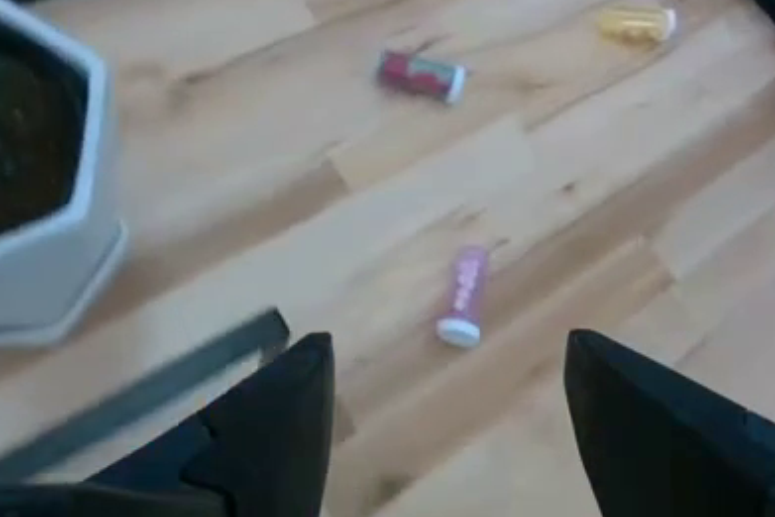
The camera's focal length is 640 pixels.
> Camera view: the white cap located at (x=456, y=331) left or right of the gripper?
right
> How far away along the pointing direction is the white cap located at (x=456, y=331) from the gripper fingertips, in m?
0.262
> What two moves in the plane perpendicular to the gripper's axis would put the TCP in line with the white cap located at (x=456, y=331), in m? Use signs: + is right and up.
[0.030, -0.129]
